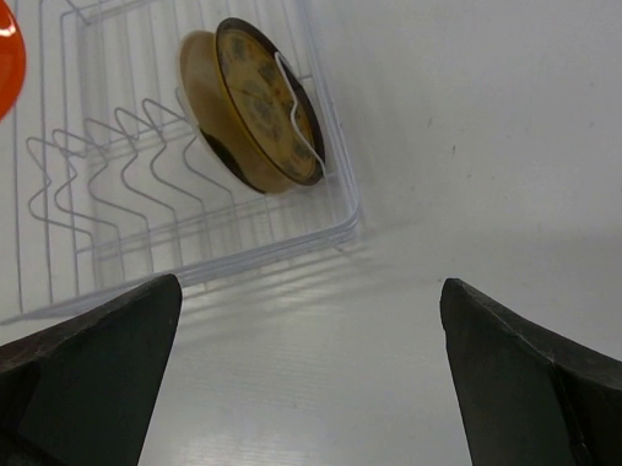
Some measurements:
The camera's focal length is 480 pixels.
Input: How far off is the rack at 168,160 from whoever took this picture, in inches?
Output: 19.7
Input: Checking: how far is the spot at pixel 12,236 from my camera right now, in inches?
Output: 20.6
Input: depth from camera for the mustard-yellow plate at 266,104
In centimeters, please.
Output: 40.5
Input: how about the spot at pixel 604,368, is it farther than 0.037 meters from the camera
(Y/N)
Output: Y
